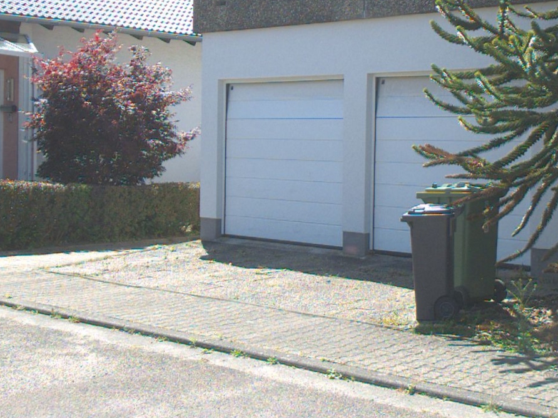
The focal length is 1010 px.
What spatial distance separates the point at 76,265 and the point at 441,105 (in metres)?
4.83

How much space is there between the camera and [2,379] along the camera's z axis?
22.4ft

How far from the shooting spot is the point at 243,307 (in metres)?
9.45

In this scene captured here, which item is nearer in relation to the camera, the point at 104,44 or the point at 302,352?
the point at 302,352

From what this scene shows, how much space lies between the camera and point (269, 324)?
8644 mm

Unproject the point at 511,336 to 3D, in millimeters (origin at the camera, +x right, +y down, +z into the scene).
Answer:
(1894, 987, 8244)

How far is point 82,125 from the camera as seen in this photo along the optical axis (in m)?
16.6

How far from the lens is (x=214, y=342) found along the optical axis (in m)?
7.82

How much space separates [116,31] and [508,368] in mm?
12230

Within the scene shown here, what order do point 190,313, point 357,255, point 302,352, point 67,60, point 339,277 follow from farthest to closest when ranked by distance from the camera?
point 67,60 > point 357,255 > point 339,277 > point 190,313 > point 302,352

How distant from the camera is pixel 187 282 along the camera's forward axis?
35.4 feet

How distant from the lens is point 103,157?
55.9ft

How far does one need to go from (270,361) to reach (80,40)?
1380 cm

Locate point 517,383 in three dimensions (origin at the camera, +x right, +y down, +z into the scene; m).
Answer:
(1.53, 1.08, 6.54)

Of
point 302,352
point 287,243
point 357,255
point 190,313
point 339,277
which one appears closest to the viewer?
point 302,352

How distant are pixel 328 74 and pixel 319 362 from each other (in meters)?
6.31

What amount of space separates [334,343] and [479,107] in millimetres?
2771

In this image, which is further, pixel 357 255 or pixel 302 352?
pixel 357 255

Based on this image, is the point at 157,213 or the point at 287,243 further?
the point at 157,213

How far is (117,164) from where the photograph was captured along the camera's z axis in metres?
17.2

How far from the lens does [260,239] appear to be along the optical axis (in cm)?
1403

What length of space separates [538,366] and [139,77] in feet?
38.4

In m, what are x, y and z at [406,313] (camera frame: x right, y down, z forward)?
(1.12, 0.87, 8.89)
